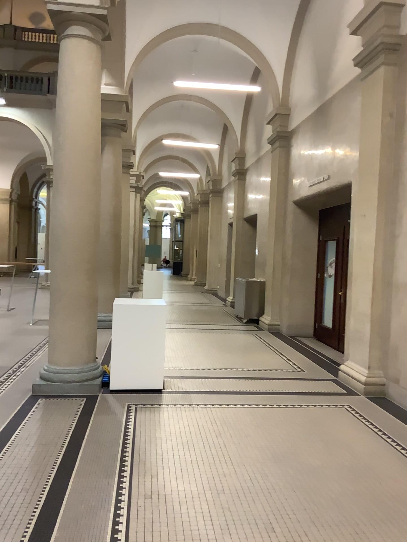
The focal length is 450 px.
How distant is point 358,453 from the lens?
3.73 m

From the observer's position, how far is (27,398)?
4605 millimetres

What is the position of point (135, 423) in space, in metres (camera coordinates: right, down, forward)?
(-0.61, 1.44, 4.10)

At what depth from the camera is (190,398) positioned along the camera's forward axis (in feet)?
15.9

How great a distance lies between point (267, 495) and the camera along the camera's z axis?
3002mm

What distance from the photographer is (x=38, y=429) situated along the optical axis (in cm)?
388

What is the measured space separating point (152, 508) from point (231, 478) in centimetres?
65

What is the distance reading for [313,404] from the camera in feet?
16.0

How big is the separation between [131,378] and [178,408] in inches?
25.0

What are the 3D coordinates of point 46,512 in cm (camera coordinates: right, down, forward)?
(-93, 148, 270)

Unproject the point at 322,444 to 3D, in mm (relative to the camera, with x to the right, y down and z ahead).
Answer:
(1019, 1532, 3848)

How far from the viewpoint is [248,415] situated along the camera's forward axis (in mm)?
4465

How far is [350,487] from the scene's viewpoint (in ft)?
10.4

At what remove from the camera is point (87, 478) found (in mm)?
3107
